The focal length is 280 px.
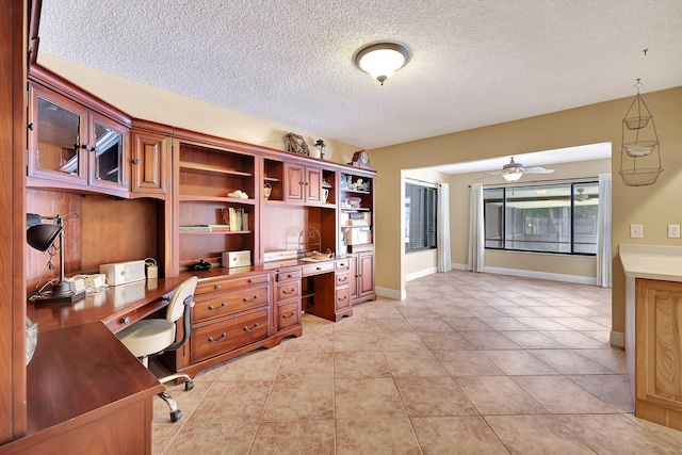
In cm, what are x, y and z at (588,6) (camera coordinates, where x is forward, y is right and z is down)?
(169, 148, -131)

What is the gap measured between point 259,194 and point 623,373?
375 cm

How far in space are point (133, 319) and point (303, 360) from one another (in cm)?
148

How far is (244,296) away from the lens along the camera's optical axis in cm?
272

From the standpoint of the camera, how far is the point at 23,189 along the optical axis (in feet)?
2.22

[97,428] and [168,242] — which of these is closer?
[97,428]

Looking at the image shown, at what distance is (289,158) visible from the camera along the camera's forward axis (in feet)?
11.2

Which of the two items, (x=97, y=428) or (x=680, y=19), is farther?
(x=680, y=19)

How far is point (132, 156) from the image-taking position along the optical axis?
7.56 feet

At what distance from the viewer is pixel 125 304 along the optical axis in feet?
5.73

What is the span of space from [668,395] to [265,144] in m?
4.08

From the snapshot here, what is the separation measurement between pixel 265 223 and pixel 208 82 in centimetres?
164

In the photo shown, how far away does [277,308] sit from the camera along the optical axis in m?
3.03

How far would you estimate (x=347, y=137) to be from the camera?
443cm

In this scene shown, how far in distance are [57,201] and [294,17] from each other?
2.13 meters

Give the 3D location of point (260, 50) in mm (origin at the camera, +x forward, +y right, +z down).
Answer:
(2141, -606, -1333)

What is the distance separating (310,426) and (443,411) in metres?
0.91

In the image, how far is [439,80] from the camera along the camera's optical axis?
257 cm

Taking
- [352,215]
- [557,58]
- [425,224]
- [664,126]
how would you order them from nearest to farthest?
1. [557,58]
2. [664,126]
3. [352,215]
4. [425,224]

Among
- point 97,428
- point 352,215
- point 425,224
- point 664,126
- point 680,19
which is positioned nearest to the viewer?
point 97,428

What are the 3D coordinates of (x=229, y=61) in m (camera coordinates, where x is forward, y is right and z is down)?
(2.29, -0.90, -1.34)

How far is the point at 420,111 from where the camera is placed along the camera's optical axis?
10.8 ft

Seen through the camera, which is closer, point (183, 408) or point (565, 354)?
point (183, 408)
